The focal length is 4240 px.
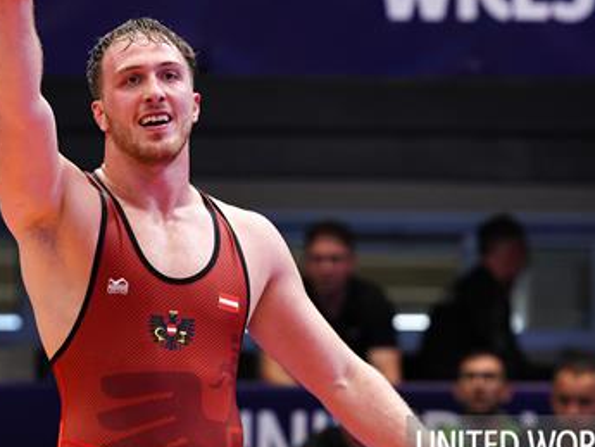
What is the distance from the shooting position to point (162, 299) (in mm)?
9416

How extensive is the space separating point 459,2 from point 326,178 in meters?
9.52

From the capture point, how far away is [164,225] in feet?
31.5

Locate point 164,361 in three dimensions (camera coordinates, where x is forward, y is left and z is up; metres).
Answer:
(9.42, 0.30, -0.31)

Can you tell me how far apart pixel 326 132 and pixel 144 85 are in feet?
60.4

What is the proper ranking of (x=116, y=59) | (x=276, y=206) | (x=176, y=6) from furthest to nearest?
(x=276, y=206), (x=176, y=6), (x=116, y=59)

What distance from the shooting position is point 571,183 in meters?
28.0

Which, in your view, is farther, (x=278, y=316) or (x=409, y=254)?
(x=409, y=254)

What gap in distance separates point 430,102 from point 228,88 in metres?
1.40

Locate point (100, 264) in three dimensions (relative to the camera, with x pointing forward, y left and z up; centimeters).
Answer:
(934, 43, -9)

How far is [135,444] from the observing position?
9.43 metres

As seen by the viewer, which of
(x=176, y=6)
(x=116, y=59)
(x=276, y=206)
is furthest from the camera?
(x=276, y=206)

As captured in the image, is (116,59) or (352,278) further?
(352,278)

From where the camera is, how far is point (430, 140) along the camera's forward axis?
91.8 ft

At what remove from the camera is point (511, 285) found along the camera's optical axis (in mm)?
21468

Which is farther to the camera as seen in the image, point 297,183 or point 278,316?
point 297,183

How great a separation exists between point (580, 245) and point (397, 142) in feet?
4.73

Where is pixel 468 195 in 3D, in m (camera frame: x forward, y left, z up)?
(27.98, -1.13, 0.18)

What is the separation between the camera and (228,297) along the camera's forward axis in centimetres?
961

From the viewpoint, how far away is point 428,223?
28.1 m

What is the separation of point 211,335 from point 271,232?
0.62 metres

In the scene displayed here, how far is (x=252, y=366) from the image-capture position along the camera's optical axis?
67.6 ft

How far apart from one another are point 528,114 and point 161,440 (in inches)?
734
